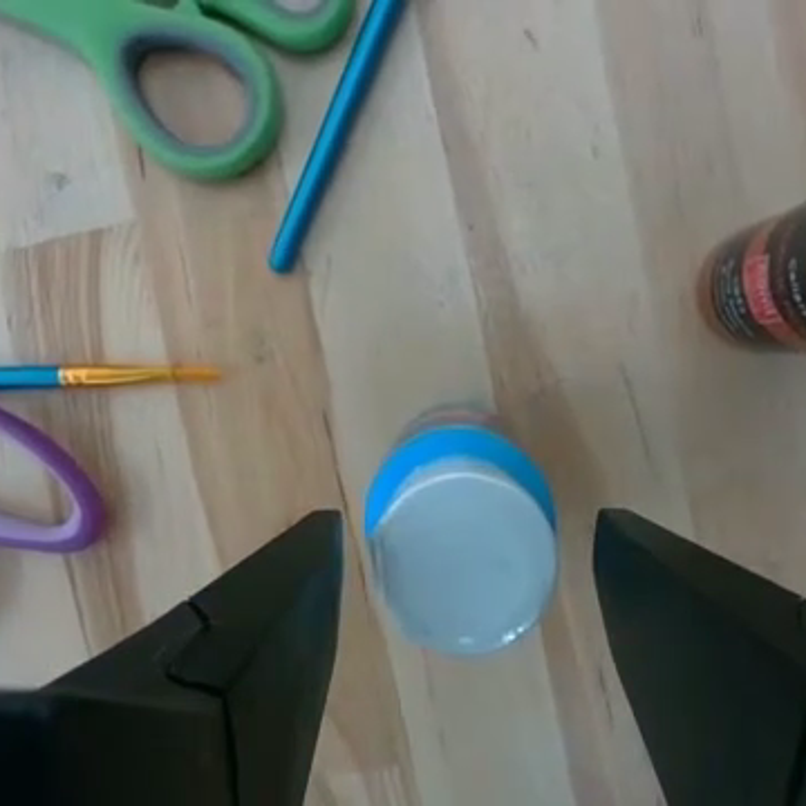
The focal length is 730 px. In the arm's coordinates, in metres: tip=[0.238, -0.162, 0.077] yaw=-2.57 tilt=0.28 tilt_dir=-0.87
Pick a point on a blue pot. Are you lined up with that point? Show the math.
Blue pot: pixel (460, 531)
Spot straight below the gripper: (474, 536)
Offset right in the picture ≈ -0.003 m
Offset up in the picture ≈ 0.002 m
Picture right, in the arm's axes = (cos(yaw), sin(yaw)) = (cos(-2.57), sin(-2.57)) = (-0.841, -0.541)
Picture up, in the arm's axes = (-sin(yaw), cos(yaw)) = (0.541, -0.841)
Move = offset right · picture right + offset up · picture up = -0.003 · (-0.841, -0.541) + 0.002 · (0.541, -0.841) = (0.004, 0.000) m
Goal = tip + move = (0.238, -0.162) + (0.004, 0.000) = (0.242, -0.162) m
Length of the move = √(0.004² + 0.000²) = 0.004 m
Lined up (within 0.02 m)? 0.004 < 0.02, so yes
